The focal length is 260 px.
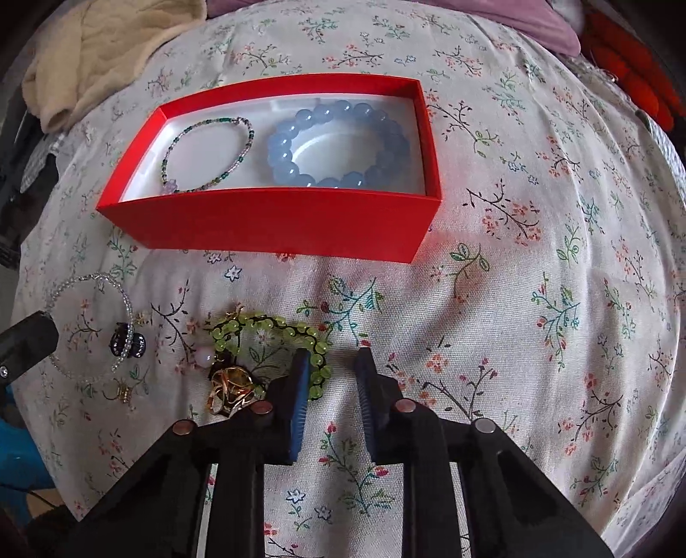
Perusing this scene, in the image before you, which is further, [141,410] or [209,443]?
[141,410]

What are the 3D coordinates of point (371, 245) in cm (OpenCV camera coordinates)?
(1.7, -2.1, 12.2)

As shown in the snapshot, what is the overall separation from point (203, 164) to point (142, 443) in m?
0.18

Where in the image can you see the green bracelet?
[275,339]

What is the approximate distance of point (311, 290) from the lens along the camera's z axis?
0.14m

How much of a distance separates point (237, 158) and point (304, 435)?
5.81 inches

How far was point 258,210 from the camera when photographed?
0.339ft

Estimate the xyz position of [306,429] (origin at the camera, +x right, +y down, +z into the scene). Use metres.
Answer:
(-0.014, 0.068, 0.116)

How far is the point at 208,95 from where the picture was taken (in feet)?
0.41

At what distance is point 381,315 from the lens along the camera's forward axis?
12.7cm

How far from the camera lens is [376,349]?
12.2cm

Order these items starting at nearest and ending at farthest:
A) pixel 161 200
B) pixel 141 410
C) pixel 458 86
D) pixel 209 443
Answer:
pixel 209 443 → pixel 161 200 → pixel 141 410 → pixel 458 86

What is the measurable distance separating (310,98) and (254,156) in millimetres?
51

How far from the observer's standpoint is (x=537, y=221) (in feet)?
0.42

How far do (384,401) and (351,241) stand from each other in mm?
72

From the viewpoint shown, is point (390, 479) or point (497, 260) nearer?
point (390, 479)

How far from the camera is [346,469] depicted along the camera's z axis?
0.350ft

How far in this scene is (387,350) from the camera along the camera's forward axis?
0.12 meters
